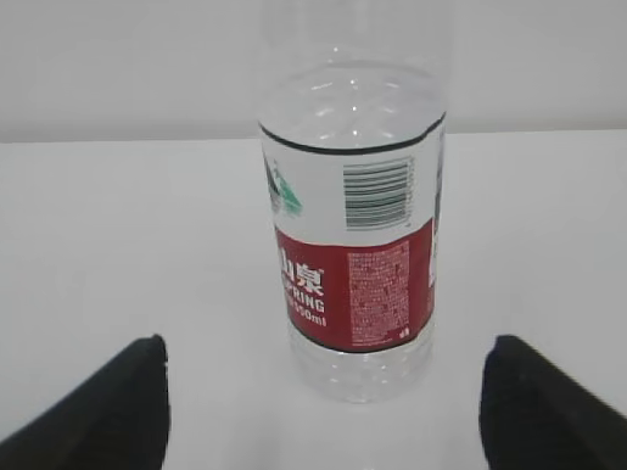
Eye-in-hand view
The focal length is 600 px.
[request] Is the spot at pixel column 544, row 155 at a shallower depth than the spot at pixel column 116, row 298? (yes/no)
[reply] no
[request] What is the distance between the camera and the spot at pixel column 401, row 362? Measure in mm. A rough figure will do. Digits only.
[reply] 245
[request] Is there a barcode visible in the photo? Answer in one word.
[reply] Yes
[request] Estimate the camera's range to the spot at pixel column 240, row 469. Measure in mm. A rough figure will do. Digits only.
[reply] 237
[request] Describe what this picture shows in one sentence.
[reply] A clear plastic bottle with a red and white label stands on a white surface, with two black gripper fingers at the lower corners of the view.
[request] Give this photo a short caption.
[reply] Water bottle between gripper fingers
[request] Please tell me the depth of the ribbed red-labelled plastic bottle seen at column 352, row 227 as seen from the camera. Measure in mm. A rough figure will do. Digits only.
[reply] 197
